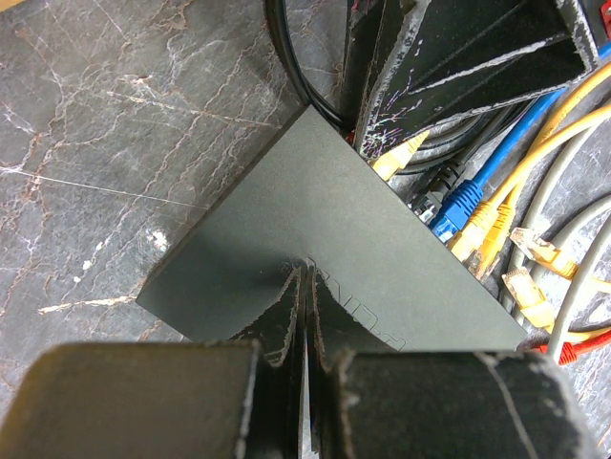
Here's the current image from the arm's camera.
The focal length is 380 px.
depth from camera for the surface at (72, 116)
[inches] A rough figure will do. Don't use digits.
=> six inches
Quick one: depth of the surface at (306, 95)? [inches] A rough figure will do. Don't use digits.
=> six inches
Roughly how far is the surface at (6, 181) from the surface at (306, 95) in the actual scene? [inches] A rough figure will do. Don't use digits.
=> five inches
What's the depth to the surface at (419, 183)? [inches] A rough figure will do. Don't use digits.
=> seven inches
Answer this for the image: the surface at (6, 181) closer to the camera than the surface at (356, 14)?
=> no
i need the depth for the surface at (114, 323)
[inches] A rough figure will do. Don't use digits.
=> six inches
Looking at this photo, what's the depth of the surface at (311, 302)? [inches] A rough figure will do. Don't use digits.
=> four inches
